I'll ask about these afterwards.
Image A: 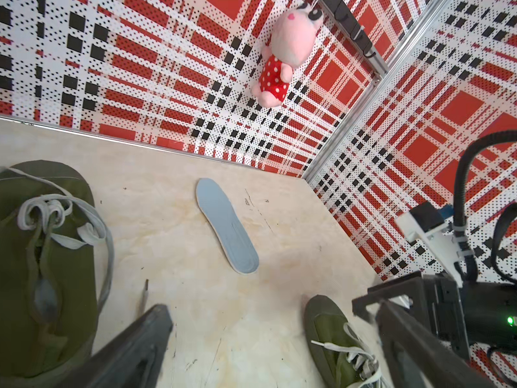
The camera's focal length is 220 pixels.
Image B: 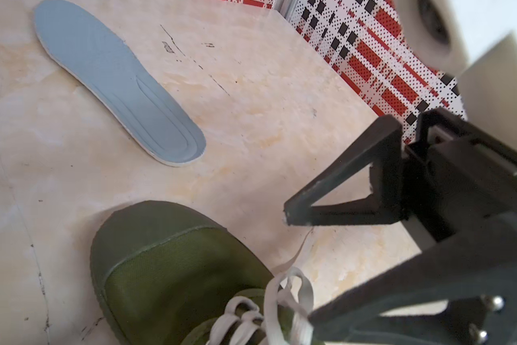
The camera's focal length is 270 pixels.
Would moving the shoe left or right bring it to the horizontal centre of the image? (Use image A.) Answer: Left.
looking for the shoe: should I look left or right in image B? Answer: Left.
